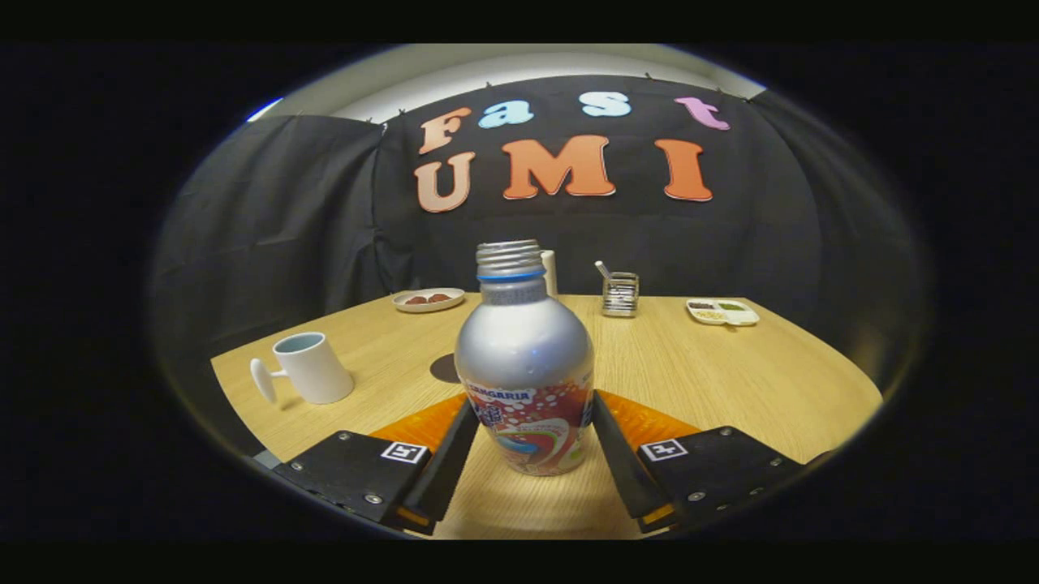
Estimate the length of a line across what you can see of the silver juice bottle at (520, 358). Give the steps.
Actual size ≈ 6.1 cm
Edge pixels: (454, 358), (593, 358)
Size in the image = 593 − 454 = 139 px
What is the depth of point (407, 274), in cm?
101.1
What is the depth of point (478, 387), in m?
0.108
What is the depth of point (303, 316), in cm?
68.8
